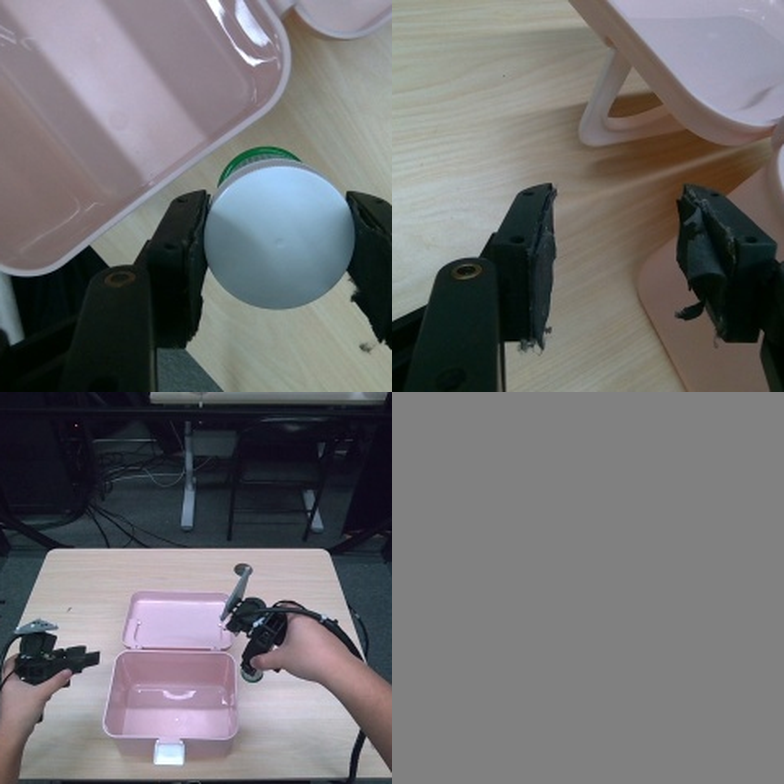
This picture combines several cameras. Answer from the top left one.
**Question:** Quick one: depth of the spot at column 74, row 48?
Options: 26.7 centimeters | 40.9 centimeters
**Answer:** 26.7 centimeters

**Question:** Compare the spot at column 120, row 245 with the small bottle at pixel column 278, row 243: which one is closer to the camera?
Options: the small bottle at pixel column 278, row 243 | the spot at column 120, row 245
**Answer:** the small bottle at pixel column 278, row 243

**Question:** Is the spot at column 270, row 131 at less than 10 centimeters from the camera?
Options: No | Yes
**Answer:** No

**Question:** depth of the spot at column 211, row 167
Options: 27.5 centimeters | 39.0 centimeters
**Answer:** 27.5 centimeters

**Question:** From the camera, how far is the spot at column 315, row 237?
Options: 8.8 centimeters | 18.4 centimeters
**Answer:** 8.8 centimeters

